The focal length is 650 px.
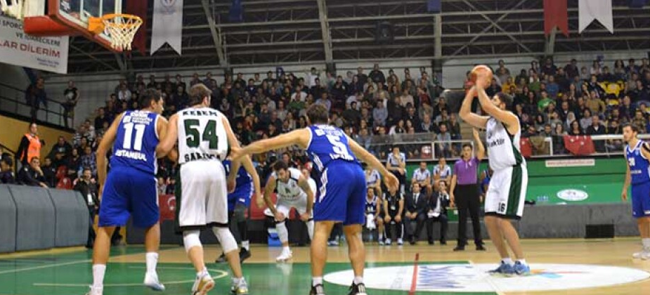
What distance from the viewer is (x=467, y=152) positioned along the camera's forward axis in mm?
13408

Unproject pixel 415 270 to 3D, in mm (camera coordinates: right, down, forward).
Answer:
(1178, 1593, 8426)

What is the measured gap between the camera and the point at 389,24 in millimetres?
26850

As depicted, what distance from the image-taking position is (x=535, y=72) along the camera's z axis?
2629cm

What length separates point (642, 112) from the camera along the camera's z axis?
22.0 m

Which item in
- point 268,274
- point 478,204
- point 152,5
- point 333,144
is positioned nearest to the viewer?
point 333,144

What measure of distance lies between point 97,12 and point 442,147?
439 inches

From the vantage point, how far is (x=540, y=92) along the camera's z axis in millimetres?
25325

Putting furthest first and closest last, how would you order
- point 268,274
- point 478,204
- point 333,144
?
point 478,204
point 268,274
point 333,144

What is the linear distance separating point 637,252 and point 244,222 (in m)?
6.86

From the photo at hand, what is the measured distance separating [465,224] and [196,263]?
8.20 m

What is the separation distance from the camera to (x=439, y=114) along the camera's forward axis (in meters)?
24.9

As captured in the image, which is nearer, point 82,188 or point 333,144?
point 333,144

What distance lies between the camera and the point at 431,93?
26858mm

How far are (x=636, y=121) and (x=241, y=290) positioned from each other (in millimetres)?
19006

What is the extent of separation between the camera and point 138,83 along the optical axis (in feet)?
96.2

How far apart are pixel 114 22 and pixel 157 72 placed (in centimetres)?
1704

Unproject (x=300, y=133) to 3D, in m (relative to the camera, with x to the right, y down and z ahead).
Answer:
(-0.21, -0.12, 5.63)

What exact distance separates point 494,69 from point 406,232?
46.0 feet

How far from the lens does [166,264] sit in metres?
10.4

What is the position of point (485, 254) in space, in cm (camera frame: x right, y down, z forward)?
(285, 191, 1153)

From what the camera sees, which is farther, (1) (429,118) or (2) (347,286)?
(1) (429,118)
